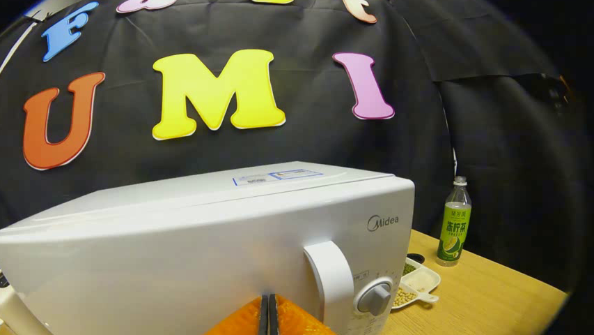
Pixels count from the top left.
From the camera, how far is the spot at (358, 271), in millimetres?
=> Close to 144mm.
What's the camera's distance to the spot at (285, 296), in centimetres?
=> The spot at (285, 296) sits about 12.2cm away.
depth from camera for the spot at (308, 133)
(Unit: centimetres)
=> Around 58.6cm.
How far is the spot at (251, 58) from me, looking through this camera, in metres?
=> I'd say 0.542m.
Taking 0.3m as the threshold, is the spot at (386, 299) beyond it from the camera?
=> nope
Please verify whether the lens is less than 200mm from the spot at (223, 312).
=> yep
